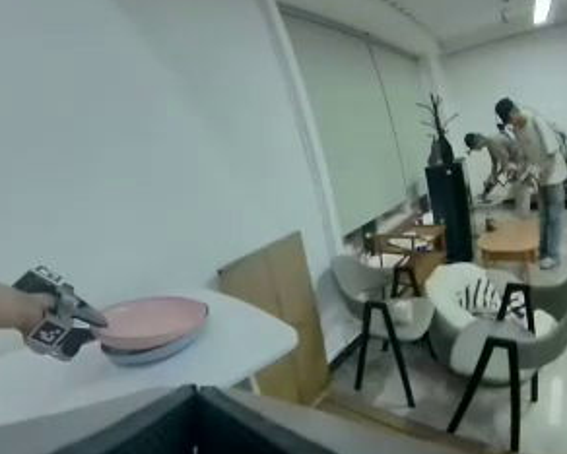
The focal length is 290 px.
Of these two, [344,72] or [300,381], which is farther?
[344,72]

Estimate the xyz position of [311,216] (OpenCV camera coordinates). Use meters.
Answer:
(0.164, -0.062, 1.736)

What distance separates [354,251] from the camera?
2.35m

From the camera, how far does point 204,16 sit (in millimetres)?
1277

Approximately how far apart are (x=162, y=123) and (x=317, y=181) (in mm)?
979

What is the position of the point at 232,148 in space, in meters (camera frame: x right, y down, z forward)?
(-0.230, -0.371, 1.343)

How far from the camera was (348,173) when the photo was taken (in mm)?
2332

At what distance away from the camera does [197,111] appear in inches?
47.74

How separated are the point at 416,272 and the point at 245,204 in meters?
1.22

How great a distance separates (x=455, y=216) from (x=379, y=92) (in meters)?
1.43

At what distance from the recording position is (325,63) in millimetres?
2272

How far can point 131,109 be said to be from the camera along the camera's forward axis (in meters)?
0.99

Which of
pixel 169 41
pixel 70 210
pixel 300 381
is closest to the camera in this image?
pixel 70 210

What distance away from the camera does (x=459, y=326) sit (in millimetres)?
1542

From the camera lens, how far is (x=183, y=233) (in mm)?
1133

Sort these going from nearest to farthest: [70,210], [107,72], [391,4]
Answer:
[70,210] < [107,72] < [391,4]

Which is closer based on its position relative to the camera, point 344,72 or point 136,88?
point 136,88

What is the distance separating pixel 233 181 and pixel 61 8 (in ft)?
3.42

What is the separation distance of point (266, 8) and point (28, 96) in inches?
57.52

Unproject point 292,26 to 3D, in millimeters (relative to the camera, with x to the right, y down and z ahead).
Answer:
(132, -1503, 2028)

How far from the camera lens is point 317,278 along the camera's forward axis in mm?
1743

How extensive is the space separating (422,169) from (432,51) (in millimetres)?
2126

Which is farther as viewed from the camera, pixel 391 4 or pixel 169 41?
pixel 391 4
